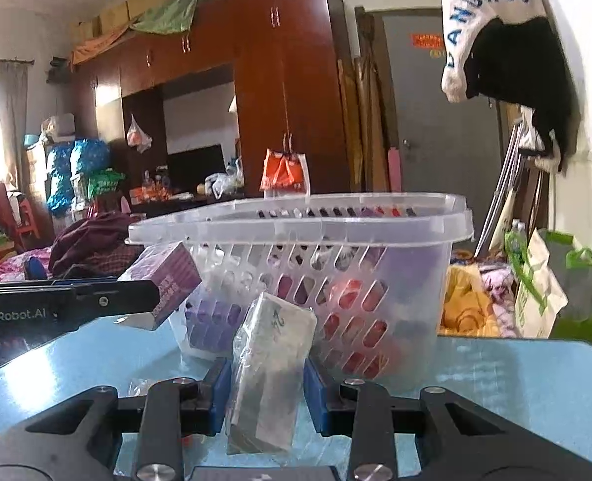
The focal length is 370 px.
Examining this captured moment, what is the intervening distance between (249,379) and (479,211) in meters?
2.733

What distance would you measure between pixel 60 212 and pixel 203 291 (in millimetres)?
3399

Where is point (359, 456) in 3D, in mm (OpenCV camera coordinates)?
(13, 40, 60)

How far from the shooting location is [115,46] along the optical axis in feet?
9.467

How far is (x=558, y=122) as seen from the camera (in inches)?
39.06

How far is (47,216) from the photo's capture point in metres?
3.033

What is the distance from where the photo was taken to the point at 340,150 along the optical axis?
2.439 m

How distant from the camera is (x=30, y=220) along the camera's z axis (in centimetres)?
294.5

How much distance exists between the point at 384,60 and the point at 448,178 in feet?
3.301

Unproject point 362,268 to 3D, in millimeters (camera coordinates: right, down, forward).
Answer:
(41, 17, 227)

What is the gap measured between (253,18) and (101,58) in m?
1.690

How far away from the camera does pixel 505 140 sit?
2330 millimetres

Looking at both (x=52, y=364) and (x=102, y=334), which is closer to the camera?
(x=52, y=364)

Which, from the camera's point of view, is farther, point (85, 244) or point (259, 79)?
point (259, 79)

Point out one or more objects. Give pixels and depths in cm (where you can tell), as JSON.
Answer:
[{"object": "basket", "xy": [371, 235], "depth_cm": 20.6}, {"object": "blue table", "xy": [519, 393], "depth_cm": 21.9}, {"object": "clear-wrapped grey packet", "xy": [270, 368]}]

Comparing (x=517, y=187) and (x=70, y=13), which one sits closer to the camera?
(x=517, y=187)

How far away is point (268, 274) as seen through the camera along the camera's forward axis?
0.852 feet

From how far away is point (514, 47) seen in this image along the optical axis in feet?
3.192
